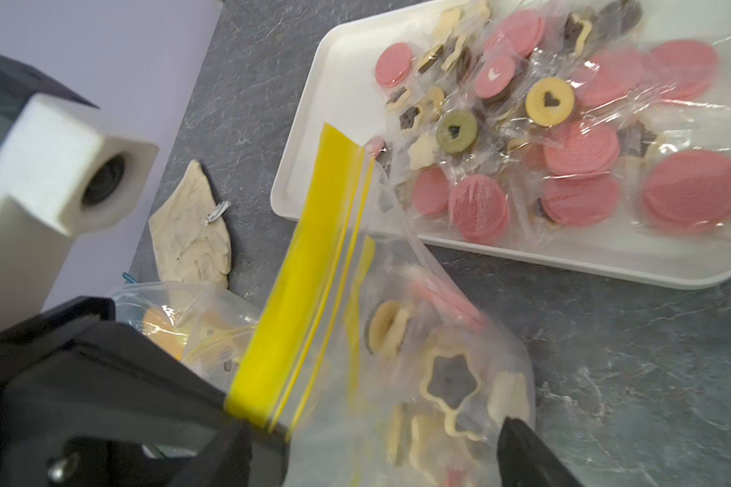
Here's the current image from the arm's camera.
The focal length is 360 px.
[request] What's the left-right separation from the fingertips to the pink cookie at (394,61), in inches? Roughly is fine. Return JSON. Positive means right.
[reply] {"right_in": 1}
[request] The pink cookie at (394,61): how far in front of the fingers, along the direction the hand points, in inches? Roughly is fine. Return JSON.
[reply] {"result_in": 14}
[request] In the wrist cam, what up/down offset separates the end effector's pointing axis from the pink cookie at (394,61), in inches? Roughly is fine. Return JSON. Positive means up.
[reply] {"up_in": 3}
